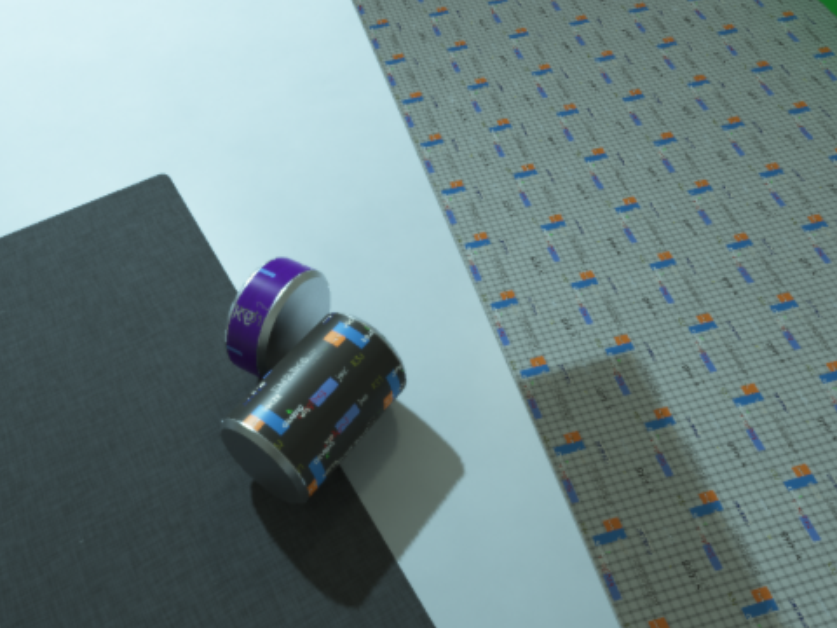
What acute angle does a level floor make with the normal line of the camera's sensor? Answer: 52°
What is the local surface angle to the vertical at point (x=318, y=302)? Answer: 0°
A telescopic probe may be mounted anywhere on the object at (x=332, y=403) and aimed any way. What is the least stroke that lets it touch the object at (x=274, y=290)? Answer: 6 mm
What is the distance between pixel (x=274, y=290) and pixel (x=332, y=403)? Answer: 90 mm
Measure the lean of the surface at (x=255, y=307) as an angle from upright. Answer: 61°
